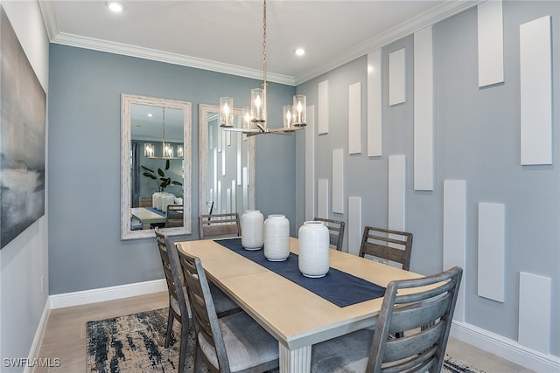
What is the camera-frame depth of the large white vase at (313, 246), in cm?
171.0
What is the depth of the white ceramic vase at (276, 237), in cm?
205.5
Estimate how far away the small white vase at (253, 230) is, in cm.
239.3
